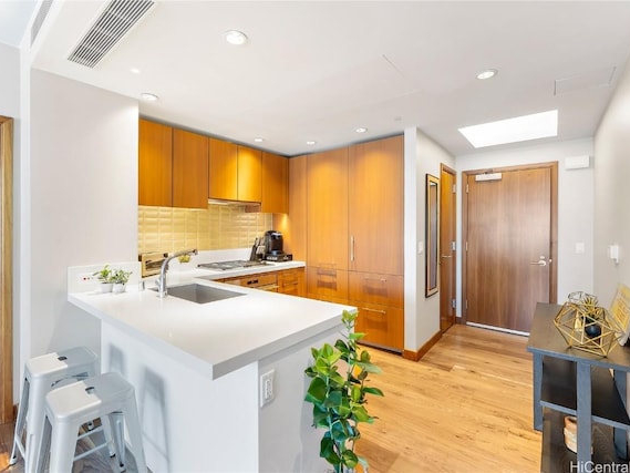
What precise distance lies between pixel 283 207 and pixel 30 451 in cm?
319

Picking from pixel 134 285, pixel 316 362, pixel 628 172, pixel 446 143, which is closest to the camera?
pixel 316 362

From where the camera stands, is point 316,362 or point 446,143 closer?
point 316,362

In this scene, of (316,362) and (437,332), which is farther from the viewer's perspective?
(437,332)

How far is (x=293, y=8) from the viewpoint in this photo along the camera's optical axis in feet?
4.75

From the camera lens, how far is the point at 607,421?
1481mm

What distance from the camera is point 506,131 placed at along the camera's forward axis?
3837mm

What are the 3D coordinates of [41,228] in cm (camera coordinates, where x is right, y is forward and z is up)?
(-173, 198, 5)

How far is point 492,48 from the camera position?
1.79 metres

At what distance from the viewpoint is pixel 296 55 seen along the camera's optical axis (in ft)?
6.02

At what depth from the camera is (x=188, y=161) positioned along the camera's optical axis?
3.13 meters

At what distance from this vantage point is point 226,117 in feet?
9.50

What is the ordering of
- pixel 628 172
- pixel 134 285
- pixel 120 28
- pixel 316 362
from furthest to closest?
1. pixel 134 285
2. pixel 628 172
3. pixel 120 28
4. pixel 316 362

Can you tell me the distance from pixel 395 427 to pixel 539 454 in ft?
2.69

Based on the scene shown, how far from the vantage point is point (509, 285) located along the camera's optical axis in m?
4.13

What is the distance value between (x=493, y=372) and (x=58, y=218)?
3.74 meters

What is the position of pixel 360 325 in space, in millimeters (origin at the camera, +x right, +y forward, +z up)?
(512, 3658, -1006)

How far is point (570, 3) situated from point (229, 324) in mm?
2085

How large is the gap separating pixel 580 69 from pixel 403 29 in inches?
50.4

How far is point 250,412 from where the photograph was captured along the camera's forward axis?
1.22 m

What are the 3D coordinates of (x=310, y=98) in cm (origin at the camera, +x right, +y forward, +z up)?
(-4, 245, 106)

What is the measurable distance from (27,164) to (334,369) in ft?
7.35

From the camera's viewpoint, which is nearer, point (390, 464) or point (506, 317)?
point (390, 464)
